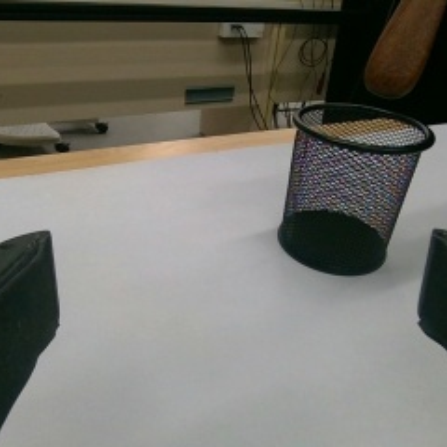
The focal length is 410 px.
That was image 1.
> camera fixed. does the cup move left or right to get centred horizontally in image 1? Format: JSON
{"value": "left"}
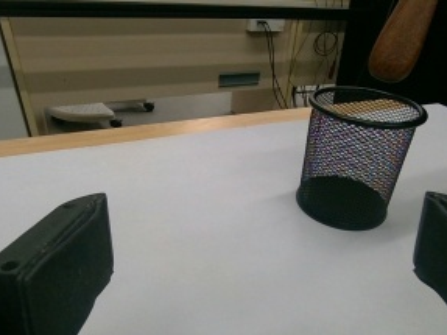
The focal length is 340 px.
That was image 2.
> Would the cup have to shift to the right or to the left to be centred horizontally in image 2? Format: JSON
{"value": "left"}
